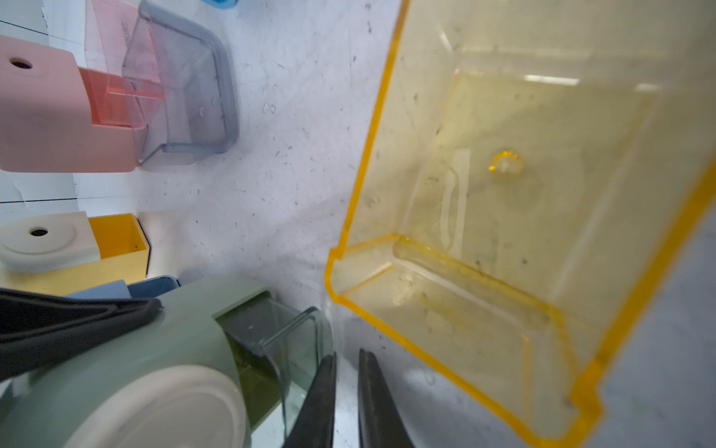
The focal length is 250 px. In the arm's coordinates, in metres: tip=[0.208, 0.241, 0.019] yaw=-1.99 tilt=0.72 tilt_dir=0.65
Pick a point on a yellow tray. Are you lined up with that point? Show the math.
Yellow tray: pixel (535, 182)
Going straight down, the gripper lands at: (358, 358)
Gap right in the picture: about 0.051 m
Gap up in the picture: about 0.064 m
Picture right, in the arm's axes = (cos(yaw), sin(yaw)) = (cos(-1.99), sin(-1.99)) = (-0.407, -0.913)
Picture up, in the arm's axes = (-sin(yaw), cos(yaw)) = (0.913, -0.407)
Move = gap right * picture right + gap up * picture up = 0.051 * (-0.407, -0.913) + 0.064 * (0.913, -0.407) = (0.038, -0.073) m
New position = tip + move = (0.208, 0.241) + (0.038, -0.073) = (0.246, 0.168) m
Distance to move = sqrt(0.038^2 + (-0.073)^2) = 0.082 m
Lined up (within 0.02 m)? 0.082 >= 0.02, so no
